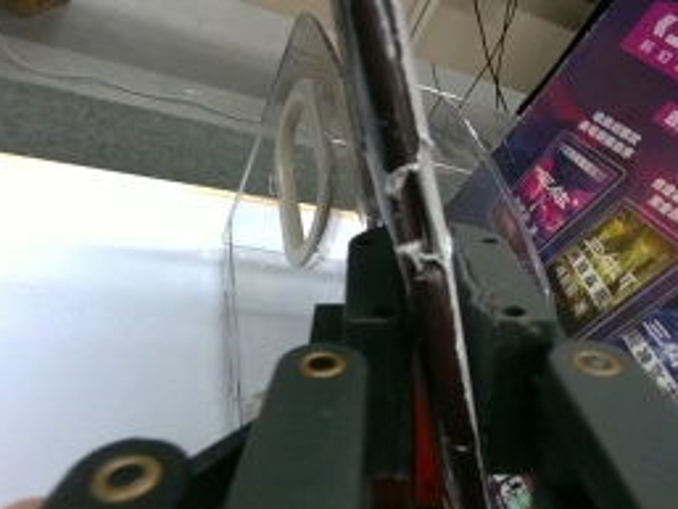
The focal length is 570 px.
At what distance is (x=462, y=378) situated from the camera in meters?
0.080

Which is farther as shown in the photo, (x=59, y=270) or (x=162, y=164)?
(x=162, y=164)

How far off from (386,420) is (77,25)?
6.231 ft

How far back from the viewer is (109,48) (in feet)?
5.436

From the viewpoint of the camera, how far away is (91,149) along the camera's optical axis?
1332 mm

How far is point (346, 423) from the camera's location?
0.204 feet

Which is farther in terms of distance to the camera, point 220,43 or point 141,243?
point 220,43

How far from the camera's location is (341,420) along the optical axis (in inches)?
2.47

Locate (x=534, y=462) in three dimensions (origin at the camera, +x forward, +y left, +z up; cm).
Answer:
(8.1, -2.8, -3.0)

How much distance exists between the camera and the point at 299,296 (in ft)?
1.044

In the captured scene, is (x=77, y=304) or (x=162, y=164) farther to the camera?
(x=162, y=164)

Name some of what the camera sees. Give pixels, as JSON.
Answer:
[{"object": "clear stand", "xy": [299, 167]}]

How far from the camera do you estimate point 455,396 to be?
0.080 m

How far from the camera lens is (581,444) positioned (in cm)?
6.2

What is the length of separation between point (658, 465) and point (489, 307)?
3.1 centimetres

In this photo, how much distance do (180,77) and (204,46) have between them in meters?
0.257

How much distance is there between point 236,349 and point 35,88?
1.388 m

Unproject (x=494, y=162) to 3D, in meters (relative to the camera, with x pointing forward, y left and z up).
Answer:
(0.297, -0.083, 0.049)
